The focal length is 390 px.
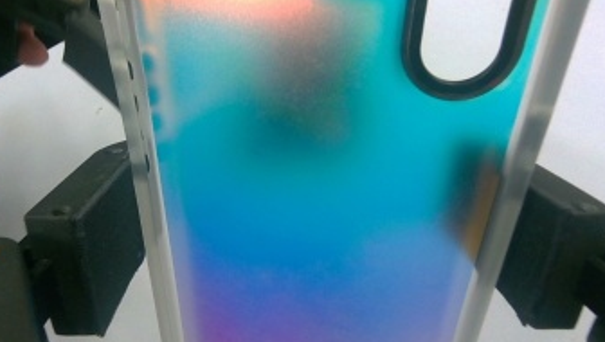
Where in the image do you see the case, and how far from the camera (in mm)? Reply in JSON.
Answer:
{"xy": [314, 197], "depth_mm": 73}

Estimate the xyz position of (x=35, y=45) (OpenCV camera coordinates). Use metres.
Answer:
(-0.114, -0.054, 0.157)

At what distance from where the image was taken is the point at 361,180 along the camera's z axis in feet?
0.237

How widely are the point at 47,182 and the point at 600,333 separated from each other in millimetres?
327

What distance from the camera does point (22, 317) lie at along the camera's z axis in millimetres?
51

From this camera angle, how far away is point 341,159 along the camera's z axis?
7.0cm

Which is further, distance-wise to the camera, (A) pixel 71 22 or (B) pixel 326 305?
(A) pixel 71 22

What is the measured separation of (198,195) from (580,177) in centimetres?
22.1

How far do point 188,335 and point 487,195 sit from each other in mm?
69

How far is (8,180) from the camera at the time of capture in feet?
0.970

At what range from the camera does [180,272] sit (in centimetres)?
7.9

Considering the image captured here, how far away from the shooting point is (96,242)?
0.068 m

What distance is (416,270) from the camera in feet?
0.266

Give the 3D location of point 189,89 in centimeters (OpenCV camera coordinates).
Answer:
(-1.9, -1.4, 6.3)

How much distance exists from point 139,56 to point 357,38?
35 mm

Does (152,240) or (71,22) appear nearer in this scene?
(152,240)

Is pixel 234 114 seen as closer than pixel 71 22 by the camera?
Yes

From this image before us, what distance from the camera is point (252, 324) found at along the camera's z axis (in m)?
0.086
